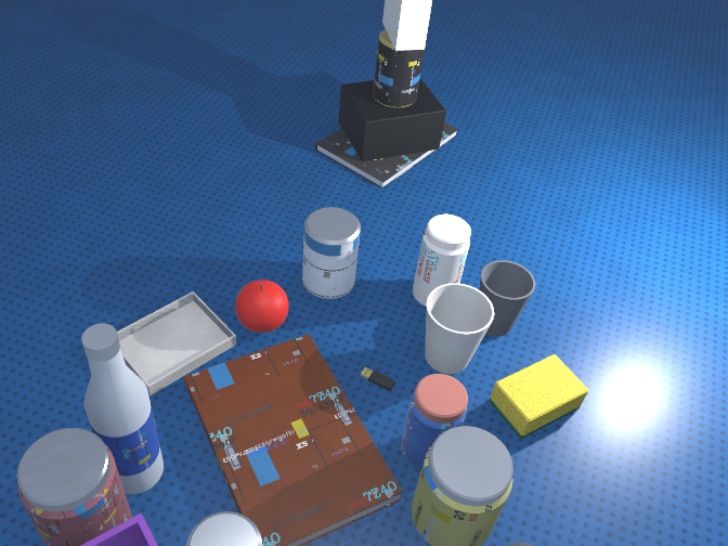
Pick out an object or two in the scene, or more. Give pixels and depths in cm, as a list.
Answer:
- can (330,252): 91.9 cm
- box (388,124): 115.7 cm
- jar (462,488): 67.4 cm
- book (290,443): 80.1 cm

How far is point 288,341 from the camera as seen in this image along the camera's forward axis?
0.903 m

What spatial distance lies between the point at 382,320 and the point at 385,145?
352mm

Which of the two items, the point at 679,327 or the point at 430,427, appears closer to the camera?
the point at 430,427

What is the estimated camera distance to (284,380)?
33.86 inches

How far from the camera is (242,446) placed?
792 mm

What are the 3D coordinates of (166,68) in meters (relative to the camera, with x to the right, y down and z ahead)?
(-0.385, -0.398, 1.374)

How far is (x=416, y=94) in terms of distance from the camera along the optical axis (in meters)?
1.179

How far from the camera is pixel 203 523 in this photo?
62.0 centimetres

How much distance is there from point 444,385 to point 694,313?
0.474m

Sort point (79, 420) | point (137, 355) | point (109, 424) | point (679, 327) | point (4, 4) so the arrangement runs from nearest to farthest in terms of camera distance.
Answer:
point (109, 424)
point (79, 420)
point (137, 355)
point (679, 327)
point (4, 4)

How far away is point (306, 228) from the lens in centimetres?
92.5

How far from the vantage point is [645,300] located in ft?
3.411

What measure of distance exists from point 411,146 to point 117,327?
1.878ft

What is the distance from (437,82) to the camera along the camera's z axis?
1.421 m

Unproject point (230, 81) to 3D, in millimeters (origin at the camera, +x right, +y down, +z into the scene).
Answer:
(-257, -368, 1360)

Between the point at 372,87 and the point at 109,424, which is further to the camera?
the point at 372,87

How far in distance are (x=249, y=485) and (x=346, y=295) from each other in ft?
1.055
